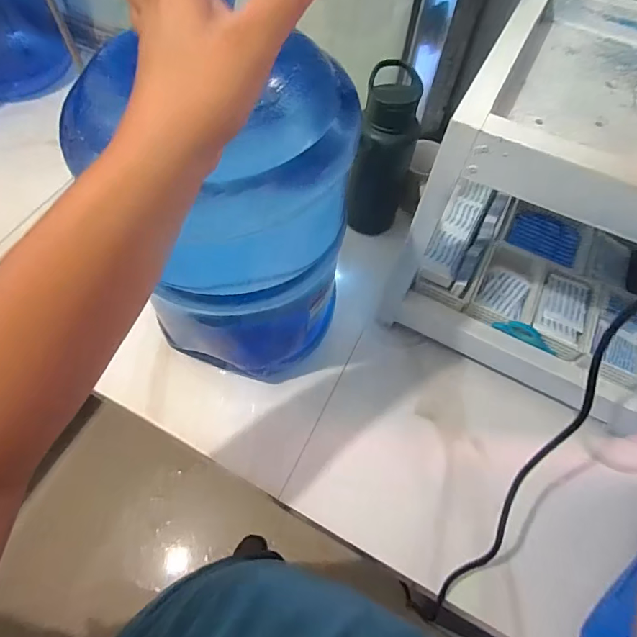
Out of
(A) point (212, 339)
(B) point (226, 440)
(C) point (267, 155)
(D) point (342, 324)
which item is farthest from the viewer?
(D) point (342, 324)

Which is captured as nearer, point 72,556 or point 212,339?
point 212,339

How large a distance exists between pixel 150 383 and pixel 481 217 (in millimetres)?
536

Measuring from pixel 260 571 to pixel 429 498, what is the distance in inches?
9.23

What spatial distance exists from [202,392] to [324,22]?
0.582 meters

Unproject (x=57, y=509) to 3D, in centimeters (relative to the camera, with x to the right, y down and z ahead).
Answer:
(-78.2, 56.6, 133.0)

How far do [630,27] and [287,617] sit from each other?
0.670 metres

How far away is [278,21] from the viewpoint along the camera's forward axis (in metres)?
0.203

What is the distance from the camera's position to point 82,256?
8.71 inches

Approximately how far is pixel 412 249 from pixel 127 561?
4.473 feet

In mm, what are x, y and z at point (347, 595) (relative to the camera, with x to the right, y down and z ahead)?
(26, 262, 440)

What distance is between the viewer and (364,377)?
2.098 feet

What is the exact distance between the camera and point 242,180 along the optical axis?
0.312 meters

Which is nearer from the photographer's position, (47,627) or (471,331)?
(471,331)

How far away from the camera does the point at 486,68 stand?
398mm

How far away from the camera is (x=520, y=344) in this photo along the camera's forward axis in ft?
1.911

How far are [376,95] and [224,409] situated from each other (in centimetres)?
46.8

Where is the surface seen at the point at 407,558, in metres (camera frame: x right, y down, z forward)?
(0.103, 0.277, 0.540)

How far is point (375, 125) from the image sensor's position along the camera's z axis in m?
0.589

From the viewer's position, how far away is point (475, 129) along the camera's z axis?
1.173 ft

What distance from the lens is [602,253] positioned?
2.193 ft

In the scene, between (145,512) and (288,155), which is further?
(145,512)

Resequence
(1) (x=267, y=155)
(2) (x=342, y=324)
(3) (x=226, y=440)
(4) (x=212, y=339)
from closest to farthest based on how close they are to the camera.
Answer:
(1) (x=267, y=155), (4) (x=212, y=339), (3) (x=226, y=440), (2) (x=342, y=324)
